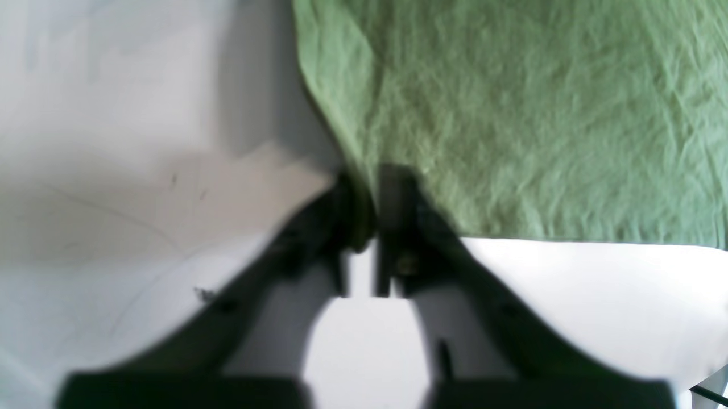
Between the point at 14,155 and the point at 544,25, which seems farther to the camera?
the point at 544,25

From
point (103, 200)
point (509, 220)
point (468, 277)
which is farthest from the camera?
point (509, 220)

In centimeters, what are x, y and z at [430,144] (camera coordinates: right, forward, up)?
(2.4, 12.2, 2.5)

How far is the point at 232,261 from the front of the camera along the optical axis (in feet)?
0.353

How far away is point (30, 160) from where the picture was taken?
0.088 metres

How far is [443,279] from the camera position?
75 mm

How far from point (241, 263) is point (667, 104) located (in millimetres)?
239

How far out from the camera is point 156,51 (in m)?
0.094

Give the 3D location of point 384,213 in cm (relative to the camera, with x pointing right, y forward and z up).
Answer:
(0.4, 9.5, -0.2)

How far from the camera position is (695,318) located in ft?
0.797

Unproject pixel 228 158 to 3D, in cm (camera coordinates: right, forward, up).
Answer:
(-4.8, 10.4, 1.7)

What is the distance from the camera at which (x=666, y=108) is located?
17.5cm

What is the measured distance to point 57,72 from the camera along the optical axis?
0.286 feet

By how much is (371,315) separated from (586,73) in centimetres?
15.2

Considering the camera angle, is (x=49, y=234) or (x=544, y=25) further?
(x=544, y=25)

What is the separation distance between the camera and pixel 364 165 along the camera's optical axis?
0.366ft

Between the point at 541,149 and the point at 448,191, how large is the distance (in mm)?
54

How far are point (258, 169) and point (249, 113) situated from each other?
1.9 cm

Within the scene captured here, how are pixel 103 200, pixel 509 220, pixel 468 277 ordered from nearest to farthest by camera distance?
pixel 468 277
pixel 103 200
pixel 509 220

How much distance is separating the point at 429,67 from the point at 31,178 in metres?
0.133

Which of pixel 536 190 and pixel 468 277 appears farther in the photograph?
pixel 536 190

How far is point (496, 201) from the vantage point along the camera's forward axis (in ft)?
0.450
